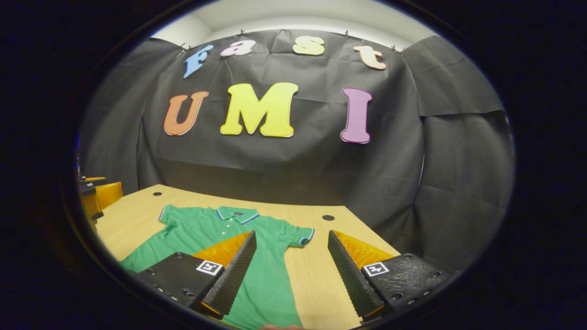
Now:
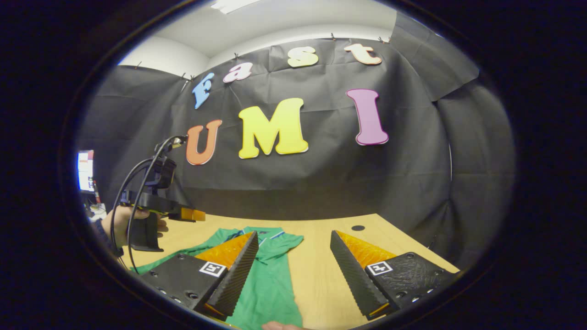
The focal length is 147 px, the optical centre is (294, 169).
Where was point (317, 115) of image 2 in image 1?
[308, 104]
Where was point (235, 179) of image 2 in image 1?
[213, 156]
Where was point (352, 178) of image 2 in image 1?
[328, 170]
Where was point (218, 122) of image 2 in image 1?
[204, 93]
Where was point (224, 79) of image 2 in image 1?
[221, 53]
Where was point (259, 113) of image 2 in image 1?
[250, 91]
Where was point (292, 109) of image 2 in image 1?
[285, 94]
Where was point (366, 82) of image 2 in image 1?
[364, 84]
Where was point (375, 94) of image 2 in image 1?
[369, 97]
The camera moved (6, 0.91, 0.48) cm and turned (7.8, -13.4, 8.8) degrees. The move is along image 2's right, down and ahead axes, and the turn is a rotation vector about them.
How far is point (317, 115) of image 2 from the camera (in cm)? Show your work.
Same point in image 1: (308, 104)
Lens distortion: too large to triangulate
Estimated depth ~ 61.9 cm
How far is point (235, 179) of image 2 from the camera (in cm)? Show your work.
Same point in image 1: (213, 156)
Lens distortion: too large to triangulate
Estimated depth ~ 68.7 cm
